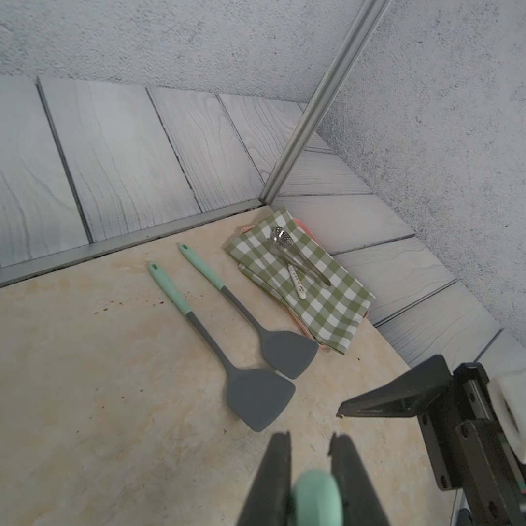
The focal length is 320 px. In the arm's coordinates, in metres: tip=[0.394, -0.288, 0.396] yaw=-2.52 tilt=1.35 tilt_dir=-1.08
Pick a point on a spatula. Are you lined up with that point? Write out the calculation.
Spatula: at (259, 391)
Going straight down, the gripper lands: below the image
Offset right in the image ≈ 0.133 m
Offset up in the image ≈ 0.206 m
Image right, in the arm's axes = (cos(yaw), sin(yaw)) = (cos(-2.52), sin(-2.52)) = (-0.813, -0.582)
Image up, in the arm's axes = (-sin(yaw), cos(yaw)) = (0.582, -0.813)
Move = offset right · image right + offset up · image up = 0.133 · (-0.813, -0.582) + 0.206 · (0.582, -0.813) = (0.012, -0.245) m
New position = tip + move = (0.394, -0.288) + (0.012, -0.245) = (0.406, -0.533) m
Distance to move = √(0.012² + (-0.245)²) = 0.245 m
Lined up (within 0.02 m)? 0.245 ≥ 0.02, so no
